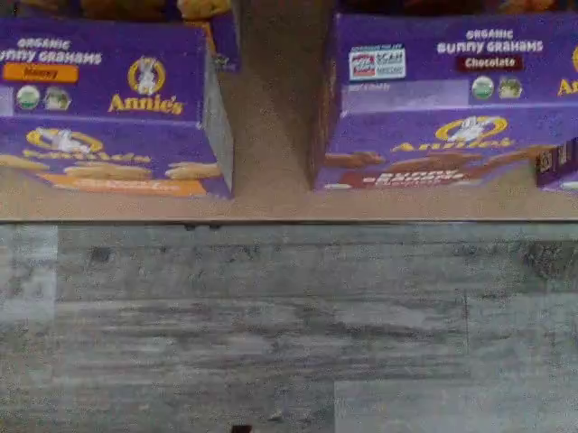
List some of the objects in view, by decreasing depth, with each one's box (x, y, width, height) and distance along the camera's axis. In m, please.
- purple cracker box: [536, 138, 42, 54], 0.419 m
- purple cracker box: [312, 13, 266, 176], 0.244 m
- purple cracker box: [0, 18, 233, 180], 0.237 m

